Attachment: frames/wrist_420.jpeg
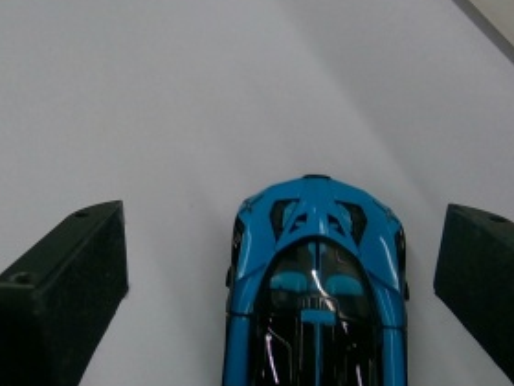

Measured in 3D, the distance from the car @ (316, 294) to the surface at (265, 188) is 6.2 centimeters.
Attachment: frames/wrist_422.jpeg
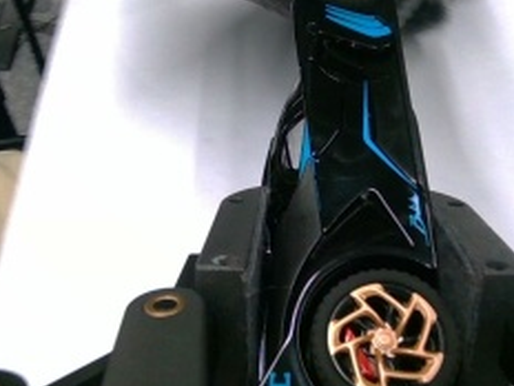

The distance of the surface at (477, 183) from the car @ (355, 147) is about 9.2 centimeters.
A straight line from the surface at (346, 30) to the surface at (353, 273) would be 6.2 centimeters long.
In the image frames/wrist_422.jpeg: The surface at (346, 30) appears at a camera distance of 11.2 centimeters.
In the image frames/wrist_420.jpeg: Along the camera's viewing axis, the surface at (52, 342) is 6.5 centimeters out.
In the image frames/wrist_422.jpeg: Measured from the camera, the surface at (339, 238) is 8.1 centimeters away.
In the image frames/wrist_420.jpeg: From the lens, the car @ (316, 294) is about 14.6 centimeters away.
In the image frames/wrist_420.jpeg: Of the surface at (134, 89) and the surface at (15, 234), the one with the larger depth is the surface at (134, 89).
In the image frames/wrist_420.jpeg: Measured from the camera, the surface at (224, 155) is 19.9 centimeters away.
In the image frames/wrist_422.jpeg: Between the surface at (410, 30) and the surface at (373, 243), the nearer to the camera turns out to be the surface at (373, 243).
